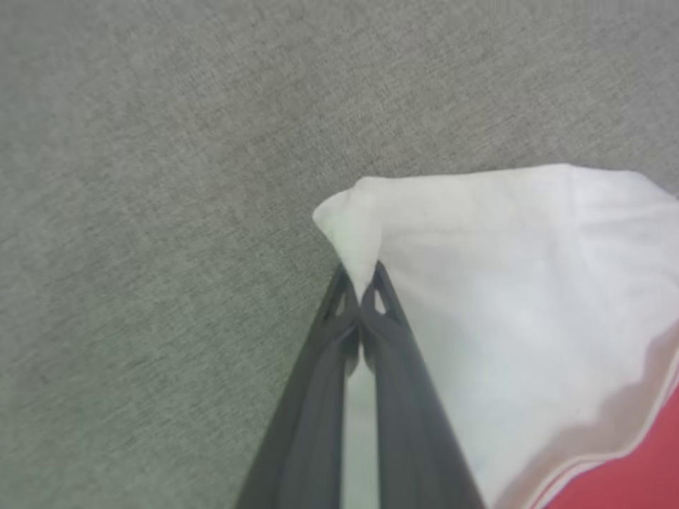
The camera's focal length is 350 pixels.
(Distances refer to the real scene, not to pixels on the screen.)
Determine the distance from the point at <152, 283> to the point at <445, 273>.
roughly 9.5 centimetres

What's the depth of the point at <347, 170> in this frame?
roughly 11.6 centimetres

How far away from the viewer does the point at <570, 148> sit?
roughly 11.4 centimetres

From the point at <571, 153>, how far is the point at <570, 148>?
roughly 0.2 centimetres

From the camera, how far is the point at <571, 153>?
roughly 11.4 centimetres

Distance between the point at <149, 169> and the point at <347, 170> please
roughly 6.4 centimetres

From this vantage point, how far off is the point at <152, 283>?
roughly 11.8 centimetres

